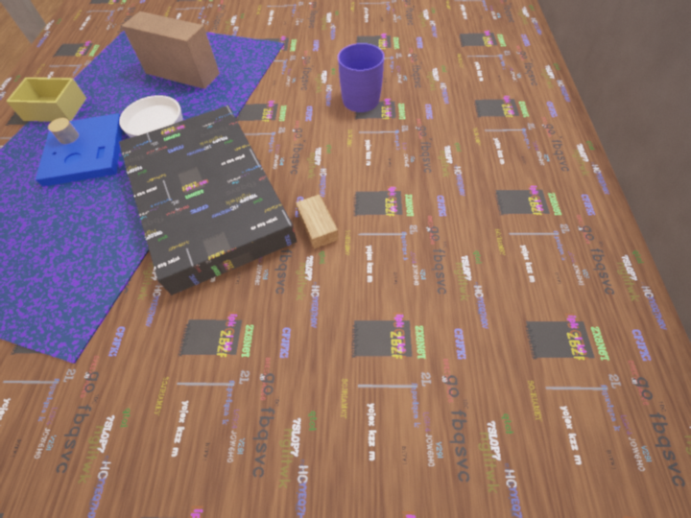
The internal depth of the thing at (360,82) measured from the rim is 7.3 cm.
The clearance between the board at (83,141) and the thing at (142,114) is 0.6 cm.
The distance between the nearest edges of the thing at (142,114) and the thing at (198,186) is 1.8 cm.
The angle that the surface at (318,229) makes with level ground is 1 degree.
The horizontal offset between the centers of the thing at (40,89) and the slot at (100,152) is 17.5 cm.
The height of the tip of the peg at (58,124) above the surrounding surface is 2.4 cm.
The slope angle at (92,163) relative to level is 1 degree.
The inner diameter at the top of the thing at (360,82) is 6.5 cm.
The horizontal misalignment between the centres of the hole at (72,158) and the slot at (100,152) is 3.9 cm.
